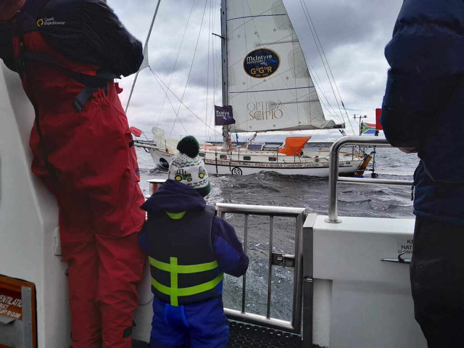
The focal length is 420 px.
the metal handrail near 352,180 depth value ... 2.1 meters.
straight-line distance the child's hood near 174,198 to the blue jacket near 219,227 ... 0.2 meters.
the blue jacket near 219,227 camera depth ... 1.8 meters.
the knit pompom hat or the spot at pixel 451,220 in front ... The spot at pixel 451,220.
more distant of the child's hood / the spot at pixel 307,263 ... The spot at pixel 307,263.
